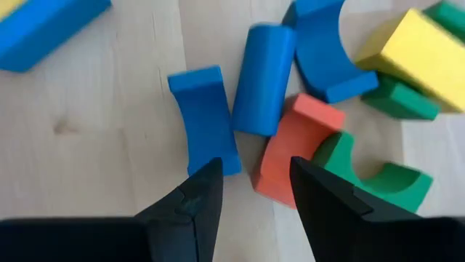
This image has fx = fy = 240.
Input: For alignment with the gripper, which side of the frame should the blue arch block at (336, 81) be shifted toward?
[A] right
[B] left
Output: [B] left
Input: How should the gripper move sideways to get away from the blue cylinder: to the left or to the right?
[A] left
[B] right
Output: [A] left
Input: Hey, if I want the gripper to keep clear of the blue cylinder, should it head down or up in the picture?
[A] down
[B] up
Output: [A] down
